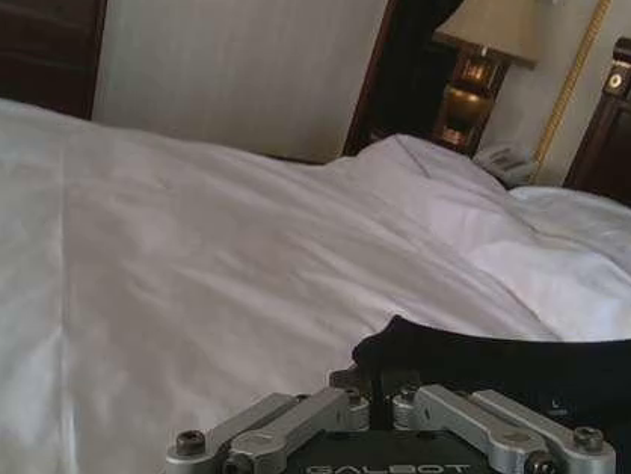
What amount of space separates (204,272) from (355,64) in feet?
9.787

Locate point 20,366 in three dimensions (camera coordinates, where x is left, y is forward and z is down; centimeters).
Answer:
(25.8, 52.7, 11.3)

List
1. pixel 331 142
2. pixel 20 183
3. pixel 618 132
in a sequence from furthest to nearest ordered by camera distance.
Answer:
pixel 331 142
pixel 618 132
pixel 20 183

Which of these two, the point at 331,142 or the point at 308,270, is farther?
the point at 331,142

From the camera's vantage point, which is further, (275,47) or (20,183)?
(275,47)

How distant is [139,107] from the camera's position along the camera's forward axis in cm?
315.9

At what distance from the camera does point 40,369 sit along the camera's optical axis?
0.529 metres

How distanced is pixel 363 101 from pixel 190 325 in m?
3.053

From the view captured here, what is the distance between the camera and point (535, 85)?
94.42 inches

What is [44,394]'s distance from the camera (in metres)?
0.503

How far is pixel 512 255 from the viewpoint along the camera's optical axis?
103.8 centimetres

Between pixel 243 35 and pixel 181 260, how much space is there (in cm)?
267.0

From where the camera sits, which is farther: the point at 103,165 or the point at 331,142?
the point at 331,142

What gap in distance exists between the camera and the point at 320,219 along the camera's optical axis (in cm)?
111.3

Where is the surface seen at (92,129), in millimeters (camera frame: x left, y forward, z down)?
(463, 1258, -225)

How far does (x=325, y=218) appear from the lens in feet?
3.724

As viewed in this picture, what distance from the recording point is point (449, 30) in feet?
7.599

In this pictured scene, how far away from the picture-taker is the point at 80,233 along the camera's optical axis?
2.569 feet

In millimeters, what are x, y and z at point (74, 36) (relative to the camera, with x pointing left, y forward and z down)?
(987, 2478, -821)

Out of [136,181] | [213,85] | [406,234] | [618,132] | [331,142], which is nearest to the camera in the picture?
[136,181]

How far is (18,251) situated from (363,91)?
3.075 meters

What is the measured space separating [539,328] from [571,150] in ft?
4.891

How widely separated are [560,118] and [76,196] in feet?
6.379
